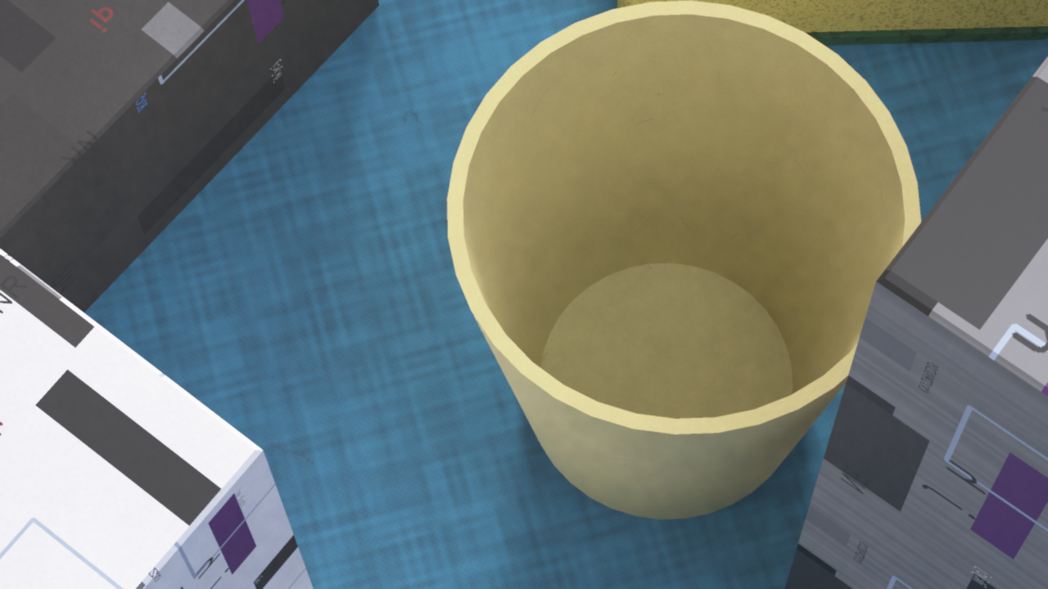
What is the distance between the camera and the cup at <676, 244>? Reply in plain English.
The cup at <676, 244> sits 570mm from the camera.
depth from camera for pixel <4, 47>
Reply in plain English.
The camera is separated from pixel <4, 47> by 536mm.
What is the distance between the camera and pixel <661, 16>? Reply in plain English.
The range from the camera to pixel <661, 16> is 495mm.
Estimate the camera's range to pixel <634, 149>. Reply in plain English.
Relative to the camera, pixel <634, 149> sits at a depth of 535mm.
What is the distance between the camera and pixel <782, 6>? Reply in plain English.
The estimated depth of pixel <782, 6> from the camera is 582mm.
